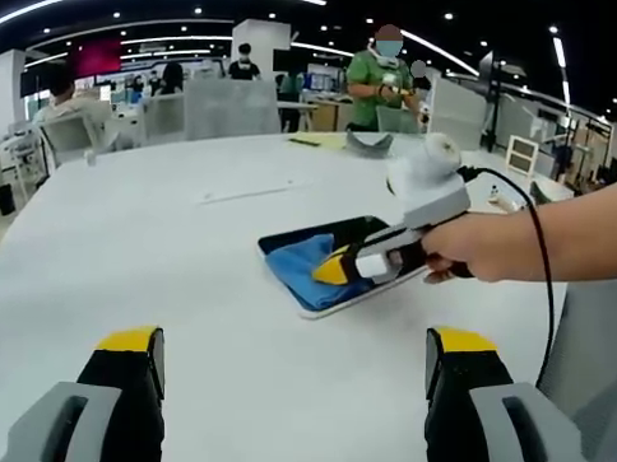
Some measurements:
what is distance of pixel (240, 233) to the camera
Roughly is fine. Roughly 41 centimeters.
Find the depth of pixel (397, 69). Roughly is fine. That's 146 centimeters.
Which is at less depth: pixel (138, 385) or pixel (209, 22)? I'd say pixel (138, 385).
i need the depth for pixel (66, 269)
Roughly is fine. 27 centimeters from the camera.
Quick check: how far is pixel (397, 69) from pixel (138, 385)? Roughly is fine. It's about 188 centimeters.
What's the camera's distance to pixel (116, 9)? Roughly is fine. About 264 centimeters.
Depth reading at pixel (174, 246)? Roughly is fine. 36 centimeters from the camera.
